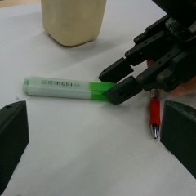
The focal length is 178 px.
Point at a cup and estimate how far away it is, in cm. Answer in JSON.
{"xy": [73, 19], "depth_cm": 25.6}
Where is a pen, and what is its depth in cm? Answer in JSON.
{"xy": [153, 110], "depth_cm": 20.9}
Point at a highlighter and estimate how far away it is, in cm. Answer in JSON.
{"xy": [64, 86], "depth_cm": 21.4}
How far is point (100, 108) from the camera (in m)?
0.216
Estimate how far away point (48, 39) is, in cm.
31.0
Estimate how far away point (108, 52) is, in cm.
30.4
